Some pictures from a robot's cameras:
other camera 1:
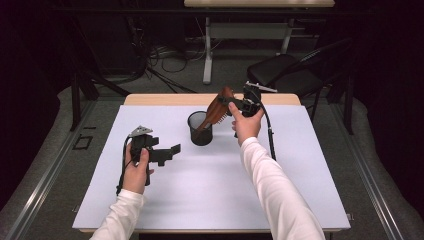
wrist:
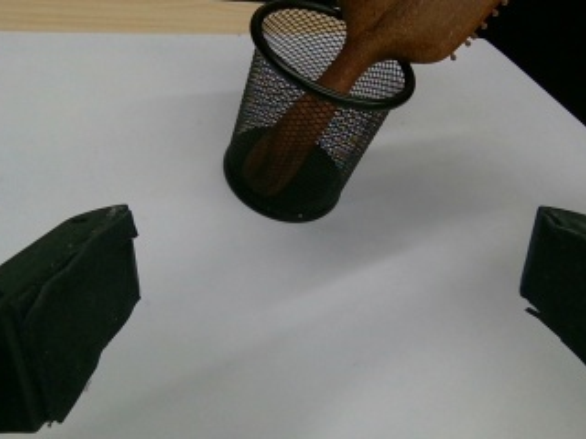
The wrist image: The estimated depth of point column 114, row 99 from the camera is 27.2 centimeters.
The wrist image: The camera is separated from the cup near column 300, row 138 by 20.4 centimeters.
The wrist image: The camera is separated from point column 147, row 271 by 20.6 centimeters.
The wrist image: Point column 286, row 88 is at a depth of 18.5 centimeters.
